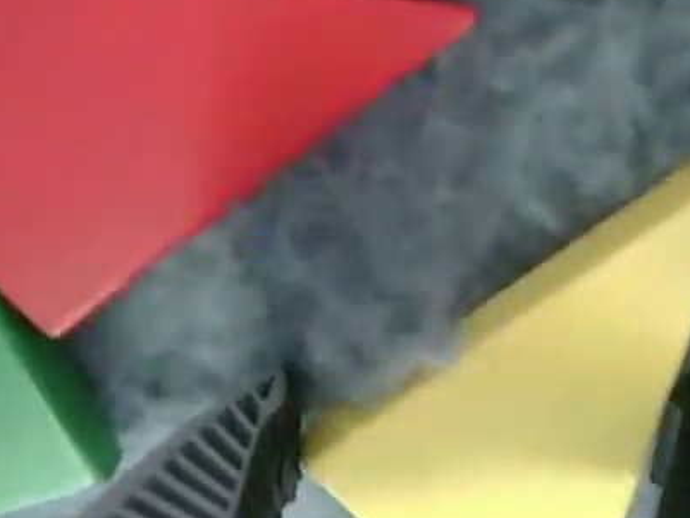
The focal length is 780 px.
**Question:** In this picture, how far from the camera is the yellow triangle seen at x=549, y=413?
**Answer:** Approximately 10.9 cm.

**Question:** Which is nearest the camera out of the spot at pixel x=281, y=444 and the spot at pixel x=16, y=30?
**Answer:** The spot at pixel x=16, y=30.

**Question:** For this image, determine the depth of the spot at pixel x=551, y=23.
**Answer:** Approximately 9.3 cm.

